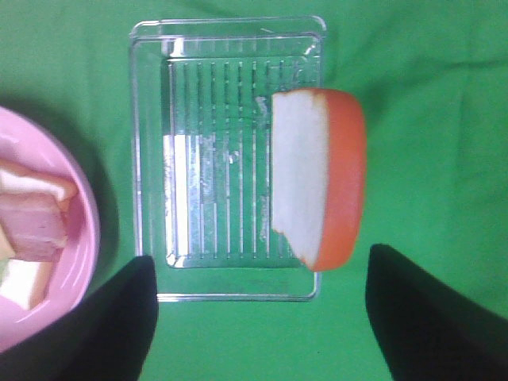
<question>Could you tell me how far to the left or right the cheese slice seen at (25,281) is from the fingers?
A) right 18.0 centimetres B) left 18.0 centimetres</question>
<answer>B) left 18.0 centimetres</answer>
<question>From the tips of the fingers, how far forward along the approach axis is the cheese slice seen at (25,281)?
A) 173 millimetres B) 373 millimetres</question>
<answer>A) 173 millimetres</answer>
